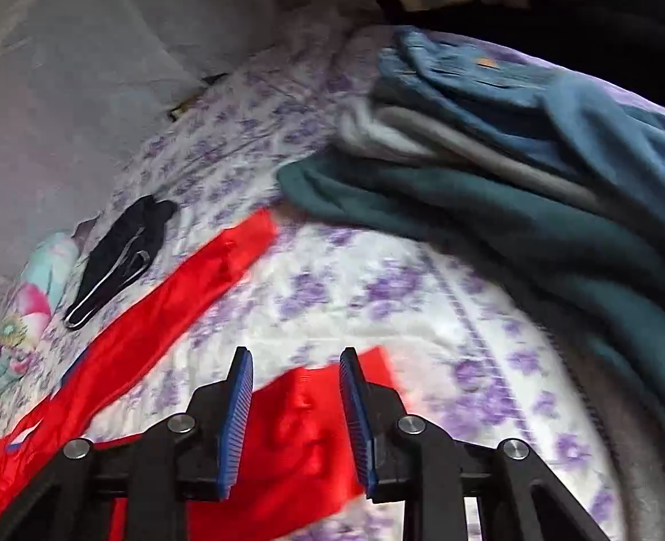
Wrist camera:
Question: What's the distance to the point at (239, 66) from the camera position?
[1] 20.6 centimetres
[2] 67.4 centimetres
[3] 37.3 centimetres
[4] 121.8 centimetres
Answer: 2

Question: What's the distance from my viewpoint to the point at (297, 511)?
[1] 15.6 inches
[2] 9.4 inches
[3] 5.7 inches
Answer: 3

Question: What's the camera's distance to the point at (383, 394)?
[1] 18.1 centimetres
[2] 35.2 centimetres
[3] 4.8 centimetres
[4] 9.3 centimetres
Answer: 4

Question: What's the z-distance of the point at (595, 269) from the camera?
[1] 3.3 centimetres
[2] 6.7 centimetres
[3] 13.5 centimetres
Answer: 3

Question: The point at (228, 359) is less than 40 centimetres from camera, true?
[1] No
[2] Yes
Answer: 2

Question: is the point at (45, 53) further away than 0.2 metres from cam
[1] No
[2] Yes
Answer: 2

